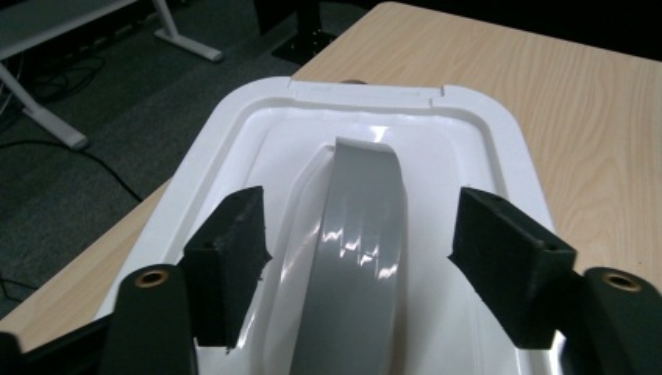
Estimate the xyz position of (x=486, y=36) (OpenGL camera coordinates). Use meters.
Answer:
(0.223, 0.217, -0.484)

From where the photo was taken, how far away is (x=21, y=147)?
55.28 inches

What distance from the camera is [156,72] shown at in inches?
66.88

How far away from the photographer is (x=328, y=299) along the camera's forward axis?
0.306 ft

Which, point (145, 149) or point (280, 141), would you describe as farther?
point (145, 149)

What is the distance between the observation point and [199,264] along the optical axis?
0.069m

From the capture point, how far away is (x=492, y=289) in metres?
0.082

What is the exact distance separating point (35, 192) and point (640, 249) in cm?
166.1

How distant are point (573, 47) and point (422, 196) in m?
0.462

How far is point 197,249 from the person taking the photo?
0.224ft

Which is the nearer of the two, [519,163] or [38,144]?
[519,163]

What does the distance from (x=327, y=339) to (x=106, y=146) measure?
5.252 ft

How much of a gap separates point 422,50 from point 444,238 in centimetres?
39.4

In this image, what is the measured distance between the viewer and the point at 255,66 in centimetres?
168.8

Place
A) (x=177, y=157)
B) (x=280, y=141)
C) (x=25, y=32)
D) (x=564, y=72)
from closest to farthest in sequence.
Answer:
(x=280, y=141) → (x=564, y=72) → (x=177, y=157) → (x=25, y=32)

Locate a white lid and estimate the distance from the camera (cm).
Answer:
[258,133], 19.0 cm

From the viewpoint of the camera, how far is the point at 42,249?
43.10 inches

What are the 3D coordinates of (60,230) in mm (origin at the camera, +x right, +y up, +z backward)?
(-917, -144, -1137)
